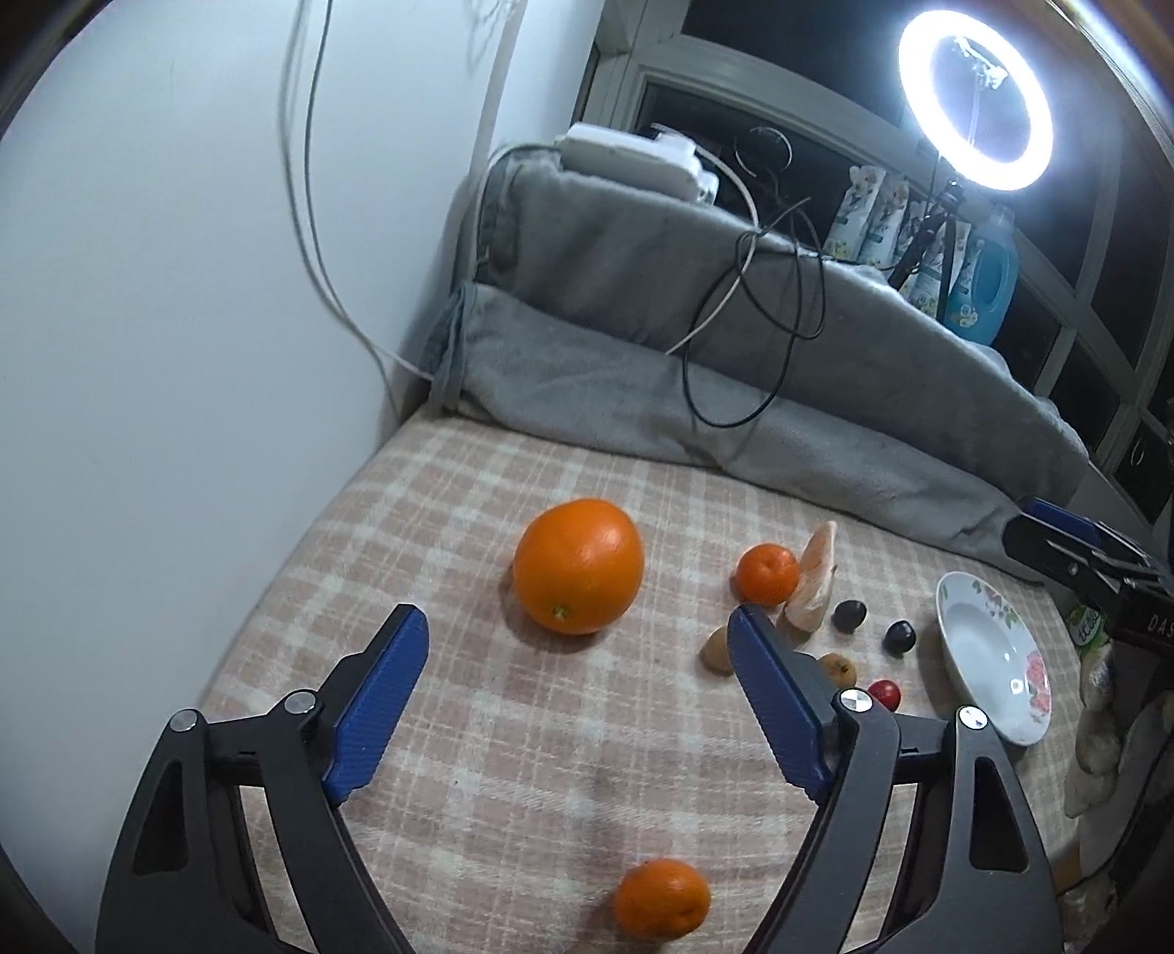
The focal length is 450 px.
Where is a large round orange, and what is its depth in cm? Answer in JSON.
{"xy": [580, 555], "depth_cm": 19.9}
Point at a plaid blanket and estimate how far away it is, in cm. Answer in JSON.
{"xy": [544, 763], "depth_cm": 16.7}
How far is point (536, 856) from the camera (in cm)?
13.3
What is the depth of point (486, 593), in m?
0.232
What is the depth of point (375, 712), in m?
0.075
